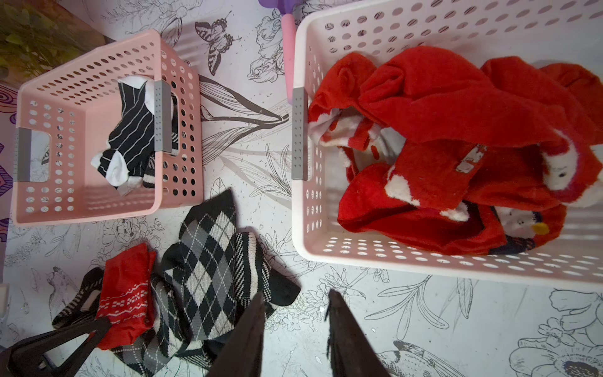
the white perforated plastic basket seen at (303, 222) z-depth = 183 millimetres.
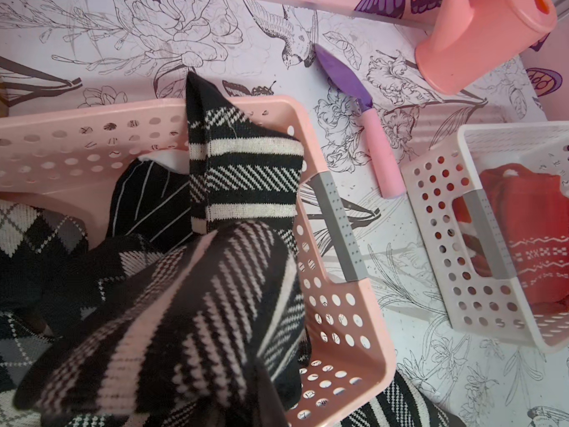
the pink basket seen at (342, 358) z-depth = 232 millimetres.
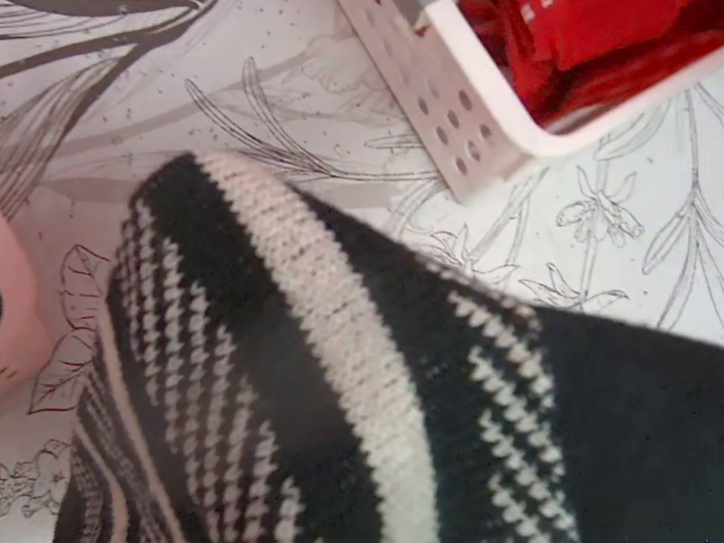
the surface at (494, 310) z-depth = 91 millimetres.
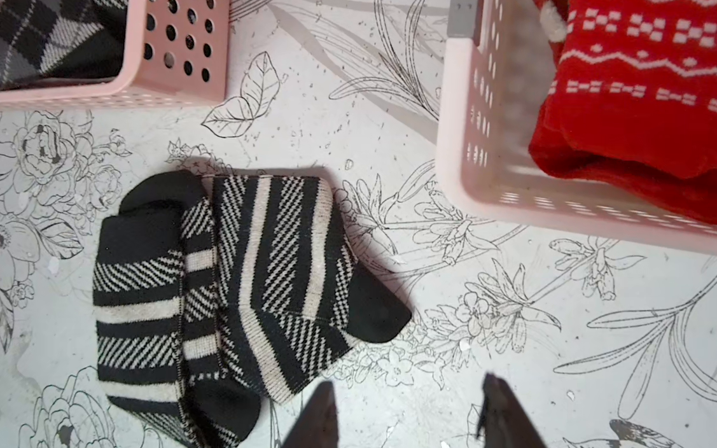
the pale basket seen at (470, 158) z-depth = 176 millimetres.
